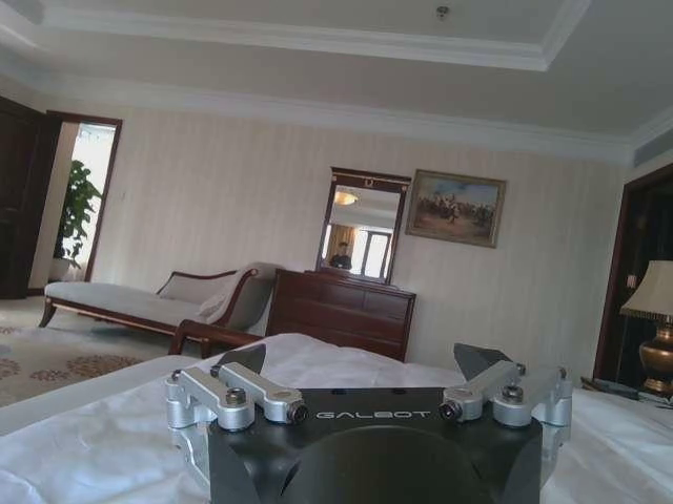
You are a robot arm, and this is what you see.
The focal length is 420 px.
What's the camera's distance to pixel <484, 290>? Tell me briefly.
In camera coordinates, pixel <484, 290> has a depth of 362 centimeters.
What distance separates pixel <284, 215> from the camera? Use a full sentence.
The distance between the camera and pixel <284, 215> comes out to 395 centimeters.
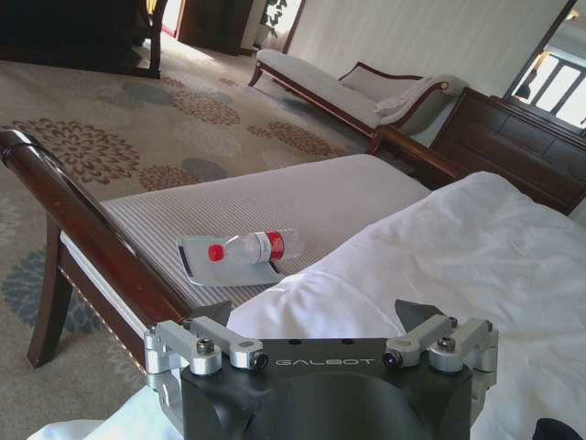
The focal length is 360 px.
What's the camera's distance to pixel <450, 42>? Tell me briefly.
In camera coordinates, pixel <450, 42> has a depth of 325 centimeters.
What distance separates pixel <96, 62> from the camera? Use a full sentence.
The distance between the camera and pixel <96, 62> comes out to 244 centimeters.
